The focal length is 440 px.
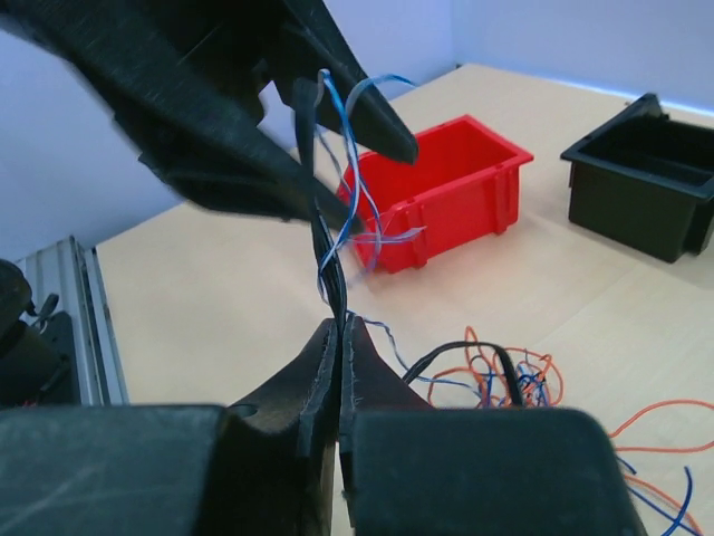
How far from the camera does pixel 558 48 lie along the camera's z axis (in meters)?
0.654

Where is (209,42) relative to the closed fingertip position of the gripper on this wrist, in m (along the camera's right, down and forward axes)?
(-0.049, -0.101, 0.008)

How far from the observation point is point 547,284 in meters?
0.385

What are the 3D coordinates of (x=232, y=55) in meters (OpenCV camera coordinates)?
(-0.049, -0.083, 0.167)

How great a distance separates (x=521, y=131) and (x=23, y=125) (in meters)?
0.642

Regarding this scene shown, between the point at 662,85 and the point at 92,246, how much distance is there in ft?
2.711

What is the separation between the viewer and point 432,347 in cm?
36.4

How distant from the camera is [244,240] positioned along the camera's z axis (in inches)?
21.44

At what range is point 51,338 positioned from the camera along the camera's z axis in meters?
0.472

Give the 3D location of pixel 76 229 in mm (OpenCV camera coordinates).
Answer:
(-416, -61, 641)

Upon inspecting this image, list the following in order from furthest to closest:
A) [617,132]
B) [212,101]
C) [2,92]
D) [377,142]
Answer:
[2,92]
[617,132]
[377,142]
[212,101]

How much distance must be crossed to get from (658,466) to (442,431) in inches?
12.13

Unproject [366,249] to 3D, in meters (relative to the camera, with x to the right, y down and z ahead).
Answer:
(0.007, -0.021, 0.421)

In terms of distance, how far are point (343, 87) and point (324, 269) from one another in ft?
0.240

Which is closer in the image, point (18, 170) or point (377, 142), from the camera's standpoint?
point (377, 142)

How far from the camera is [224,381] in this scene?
0.387 meters

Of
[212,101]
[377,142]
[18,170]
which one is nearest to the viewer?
[212,101]

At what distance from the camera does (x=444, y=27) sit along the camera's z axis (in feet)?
2.615

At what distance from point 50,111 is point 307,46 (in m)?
0.559

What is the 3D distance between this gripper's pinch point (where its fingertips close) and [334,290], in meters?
0.014

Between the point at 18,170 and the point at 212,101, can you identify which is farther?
the point at 18,170

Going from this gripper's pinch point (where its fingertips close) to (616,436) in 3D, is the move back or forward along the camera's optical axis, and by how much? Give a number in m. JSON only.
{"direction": "forward", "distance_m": 0.132}

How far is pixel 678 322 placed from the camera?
33.0 centimetres

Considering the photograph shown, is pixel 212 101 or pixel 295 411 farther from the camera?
pixel 212 101

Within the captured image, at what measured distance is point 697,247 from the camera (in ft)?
1.186

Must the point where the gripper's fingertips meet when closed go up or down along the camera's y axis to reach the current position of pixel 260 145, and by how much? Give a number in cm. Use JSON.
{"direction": "up", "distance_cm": 5.9}

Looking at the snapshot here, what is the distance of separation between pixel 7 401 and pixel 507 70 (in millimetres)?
812
